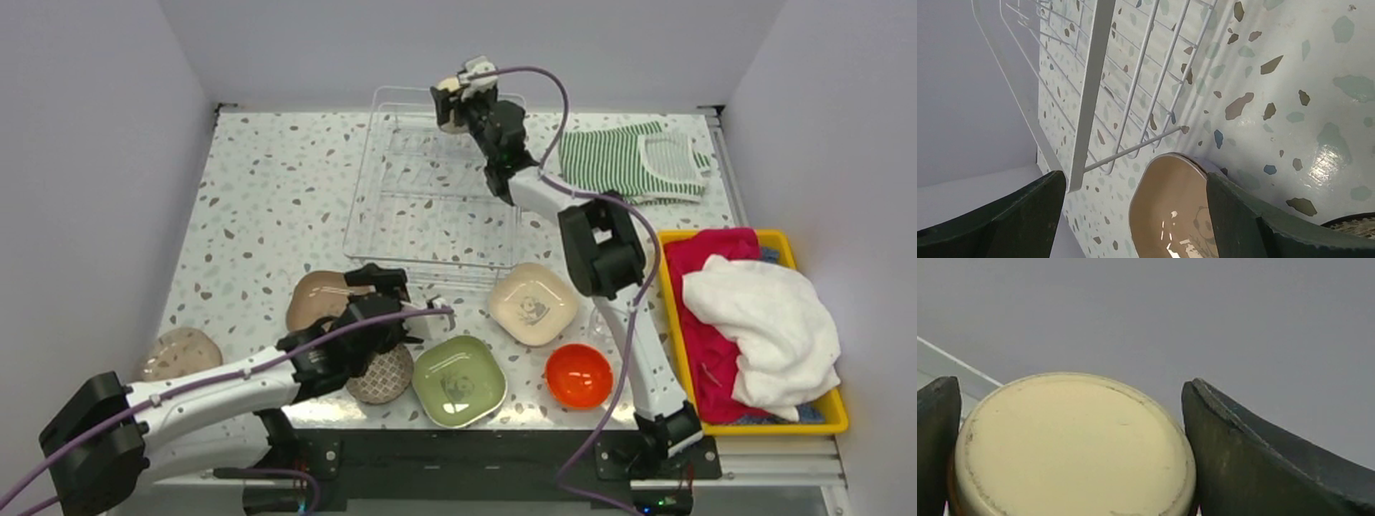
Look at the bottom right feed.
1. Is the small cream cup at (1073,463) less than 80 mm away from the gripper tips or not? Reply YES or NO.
YES
